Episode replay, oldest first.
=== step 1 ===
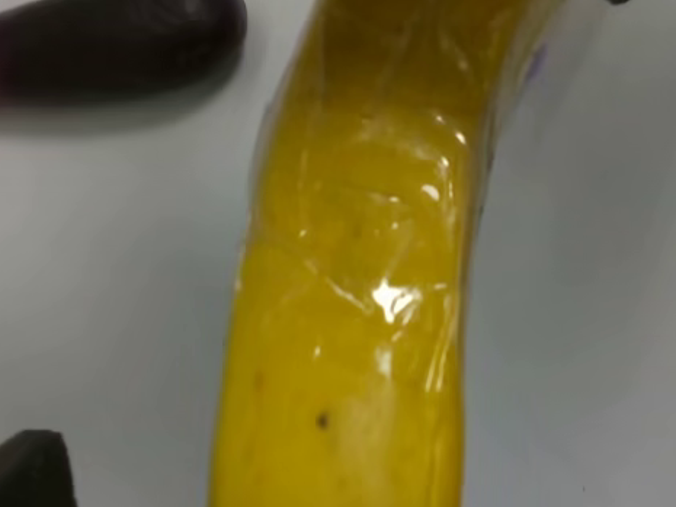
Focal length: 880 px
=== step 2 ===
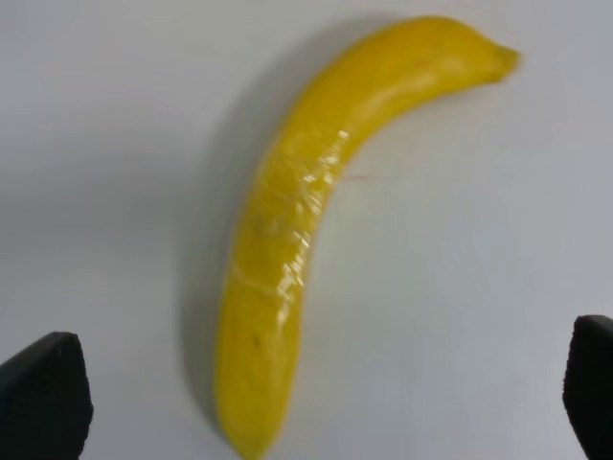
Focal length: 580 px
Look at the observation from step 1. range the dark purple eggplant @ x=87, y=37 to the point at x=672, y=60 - 20.5 cm
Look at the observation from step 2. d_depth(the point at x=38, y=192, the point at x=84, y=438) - 8.2 cm
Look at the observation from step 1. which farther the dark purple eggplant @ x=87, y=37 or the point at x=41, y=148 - the point at x=41, y=148
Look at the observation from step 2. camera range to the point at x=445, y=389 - 21.6 cm
